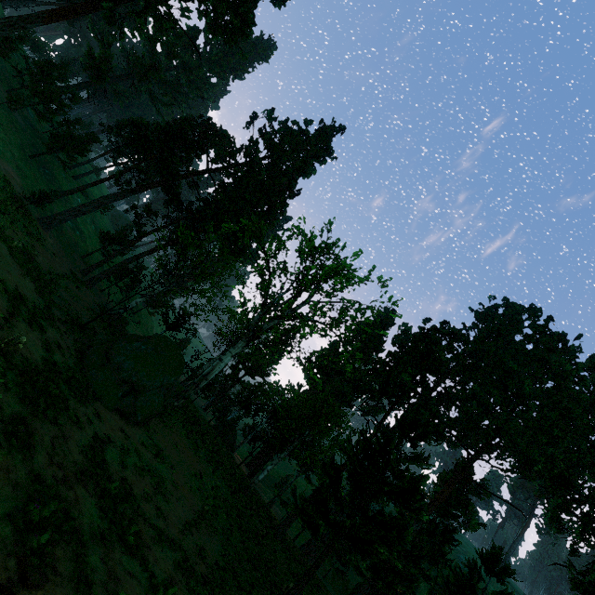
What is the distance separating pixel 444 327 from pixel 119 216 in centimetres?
7862

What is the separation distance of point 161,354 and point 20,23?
2474 centimetres

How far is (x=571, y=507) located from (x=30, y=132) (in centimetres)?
7614

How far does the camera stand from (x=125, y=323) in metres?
30.4

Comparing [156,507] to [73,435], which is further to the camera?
[156,507]

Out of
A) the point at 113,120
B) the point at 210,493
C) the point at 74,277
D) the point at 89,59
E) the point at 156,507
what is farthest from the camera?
the point at 113,120

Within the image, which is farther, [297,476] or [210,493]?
[297,476]

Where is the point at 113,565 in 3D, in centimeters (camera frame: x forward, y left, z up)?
(877, 541, -791)

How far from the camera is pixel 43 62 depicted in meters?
48.2

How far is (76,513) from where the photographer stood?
8781 millimetres

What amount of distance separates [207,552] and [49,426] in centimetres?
1043

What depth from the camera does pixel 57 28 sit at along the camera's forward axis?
78.4 meters

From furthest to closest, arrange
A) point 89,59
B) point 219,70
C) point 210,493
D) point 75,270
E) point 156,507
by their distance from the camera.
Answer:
1. point 219,70
2. point 89,59
3. point 75,270
4. point 210,493
5. point 156,507

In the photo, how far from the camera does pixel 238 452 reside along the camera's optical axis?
58.7 m

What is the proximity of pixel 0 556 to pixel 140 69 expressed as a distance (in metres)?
80.7

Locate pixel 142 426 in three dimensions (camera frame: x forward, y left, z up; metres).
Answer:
(18.67, 9.72, -8.08)

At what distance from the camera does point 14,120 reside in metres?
38.4

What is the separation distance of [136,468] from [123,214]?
8092 centimetres

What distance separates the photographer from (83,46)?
75.7 meters

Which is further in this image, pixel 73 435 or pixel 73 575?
pixel 73 435

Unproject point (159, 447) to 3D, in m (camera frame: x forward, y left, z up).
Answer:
(18.44, 8.56, -9.31)

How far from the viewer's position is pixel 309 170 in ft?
144

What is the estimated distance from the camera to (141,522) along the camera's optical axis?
469 inches
